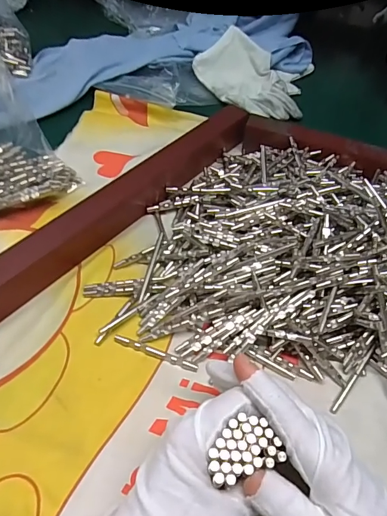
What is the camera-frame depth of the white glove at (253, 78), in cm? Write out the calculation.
Opposite edges: (209, 47), (301, 118)
Physical span across the view ≈ 15.2 cm
Apparent span = sqrt((301 - 209)^2 + (118 - 47)^2) = 116 px
Focal length ≈ 400 px
Distance from the camera = focal length * physical span / apparent span = 400 * 15.2 / 116 = 52.4 cm
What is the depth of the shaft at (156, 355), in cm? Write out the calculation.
Opposite edges: (114, 337), (197, 368)
Physical span across the view ≈ 6.9 cm
Apparent span = sqrt((197 - 114)^2 + (368 - 337)^2) = 89 px
Distance from the camera = focal length * physical span / apparent span = 400 * 6.9 / 89 = 31.0 cm
